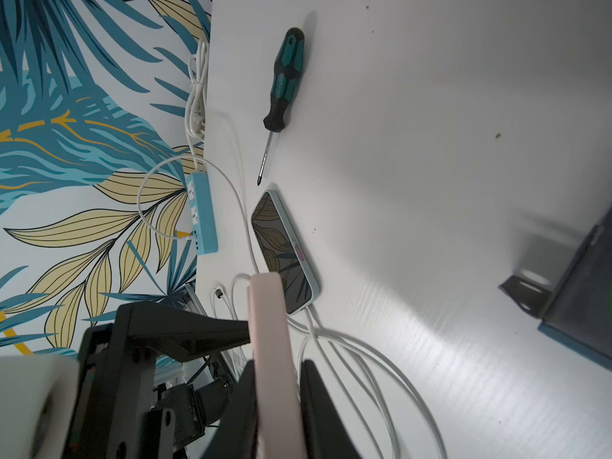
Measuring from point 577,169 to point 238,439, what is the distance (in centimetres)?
20.0

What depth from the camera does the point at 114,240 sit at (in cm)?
54.7

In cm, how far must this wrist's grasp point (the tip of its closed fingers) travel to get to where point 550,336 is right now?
12.9

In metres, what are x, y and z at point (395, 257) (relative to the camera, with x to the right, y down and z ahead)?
(0.075, 0.022, 0.231)

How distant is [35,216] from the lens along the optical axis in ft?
1.432

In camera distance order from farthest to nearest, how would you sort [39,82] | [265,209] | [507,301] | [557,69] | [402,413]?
[39,82] > [265,209] > [402,413] > [507,301] > [557,69]

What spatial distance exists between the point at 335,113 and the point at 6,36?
0.514 m

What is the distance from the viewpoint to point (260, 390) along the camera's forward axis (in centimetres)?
7.4

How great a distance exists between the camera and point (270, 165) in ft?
1.172

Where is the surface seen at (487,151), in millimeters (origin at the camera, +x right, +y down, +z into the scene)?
(115, -47, 179)

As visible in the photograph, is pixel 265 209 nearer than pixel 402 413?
No

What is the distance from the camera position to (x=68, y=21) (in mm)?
377

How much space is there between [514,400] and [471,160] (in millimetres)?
149

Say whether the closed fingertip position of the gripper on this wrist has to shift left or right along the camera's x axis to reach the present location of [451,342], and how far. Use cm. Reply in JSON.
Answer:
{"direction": "right", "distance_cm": 11.7}

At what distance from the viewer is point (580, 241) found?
15.5 centimetres

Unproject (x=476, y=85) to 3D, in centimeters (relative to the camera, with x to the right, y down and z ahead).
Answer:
(11.0, -8.8, 17.9)

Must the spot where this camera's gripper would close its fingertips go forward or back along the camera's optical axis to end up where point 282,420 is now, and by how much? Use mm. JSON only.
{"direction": "back", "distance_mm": 25}

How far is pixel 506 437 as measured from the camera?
0.622ft

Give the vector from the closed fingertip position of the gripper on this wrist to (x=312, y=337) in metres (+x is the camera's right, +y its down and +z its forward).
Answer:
(0.015, 0.074, 0.226)

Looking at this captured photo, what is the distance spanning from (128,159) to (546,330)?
0.641m

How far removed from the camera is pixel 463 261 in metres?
0.194

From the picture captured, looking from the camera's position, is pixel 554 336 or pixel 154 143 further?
pixel 154 143

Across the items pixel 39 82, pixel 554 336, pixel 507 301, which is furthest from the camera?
pixel 39 82

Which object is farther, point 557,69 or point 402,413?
point 402,413

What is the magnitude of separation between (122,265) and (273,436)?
67.4cm

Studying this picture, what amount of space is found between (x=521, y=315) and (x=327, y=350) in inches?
7.45

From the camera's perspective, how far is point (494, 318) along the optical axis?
187mm
